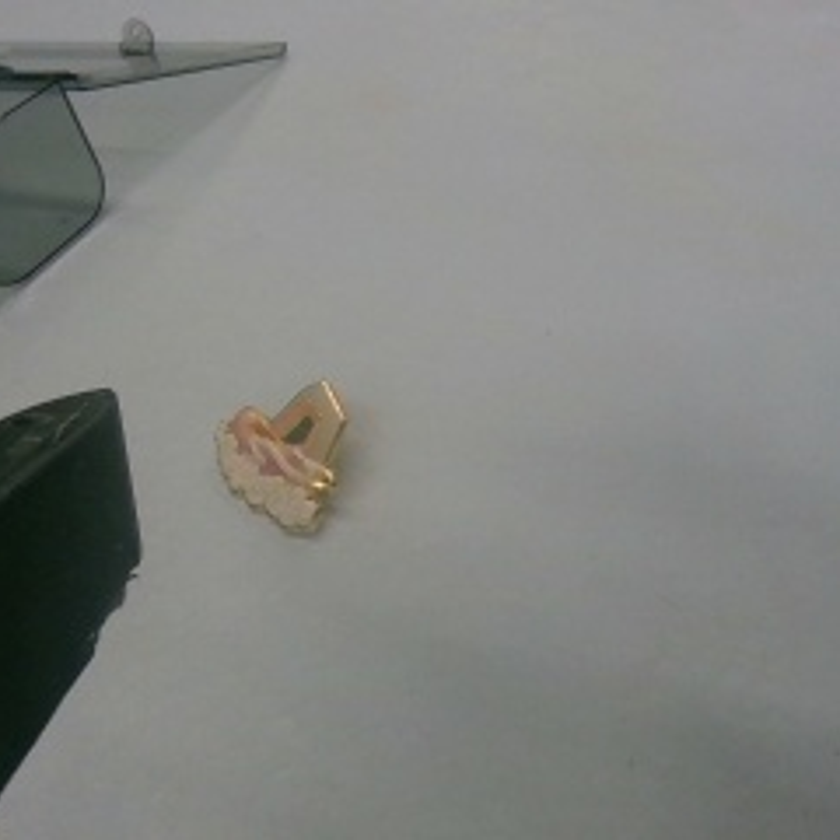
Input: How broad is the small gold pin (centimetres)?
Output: 2.4 cm
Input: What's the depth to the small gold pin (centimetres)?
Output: 16.7 cm
